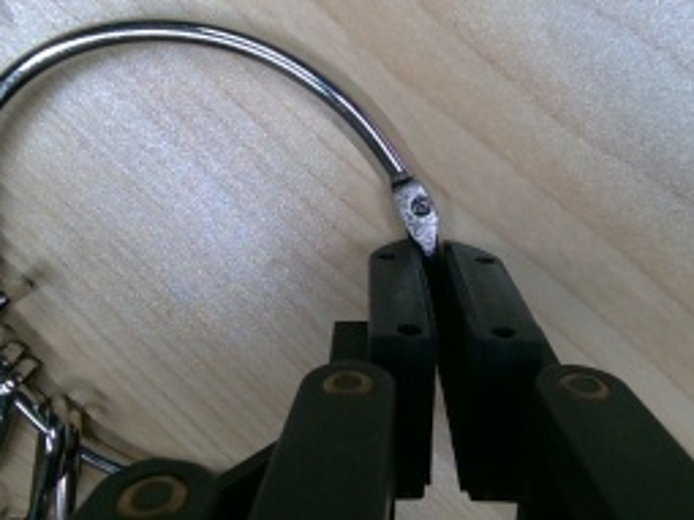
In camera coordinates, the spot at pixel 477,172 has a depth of 9.9 centimeters.
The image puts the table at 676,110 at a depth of 9.4 centimeters.
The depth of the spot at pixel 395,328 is 7.2 centimeters.
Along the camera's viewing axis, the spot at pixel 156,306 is 11.2 centimeters out.
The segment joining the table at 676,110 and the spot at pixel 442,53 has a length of 3.9 centimeters.
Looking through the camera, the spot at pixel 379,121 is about 9.8 centimeters away.
